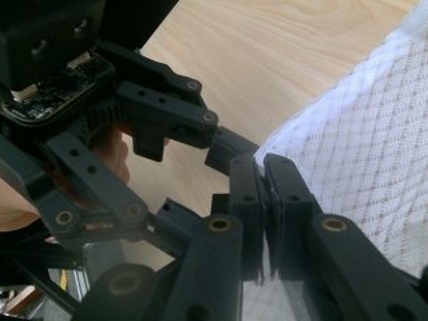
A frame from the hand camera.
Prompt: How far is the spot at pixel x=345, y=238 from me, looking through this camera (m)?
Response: 0.060

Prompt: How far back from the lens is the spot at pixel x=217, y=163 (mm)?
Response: 157

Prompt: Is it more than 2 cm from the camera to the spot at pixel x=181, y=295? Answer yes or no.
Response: Yes.

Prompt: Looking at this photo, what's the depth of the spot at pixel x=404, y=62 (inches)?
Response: 5.5

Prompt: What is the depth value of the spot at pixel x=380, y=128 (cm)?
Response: 14.5

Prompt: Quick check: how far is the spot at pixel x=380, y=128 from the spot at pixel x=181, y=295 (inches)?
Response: 5.4

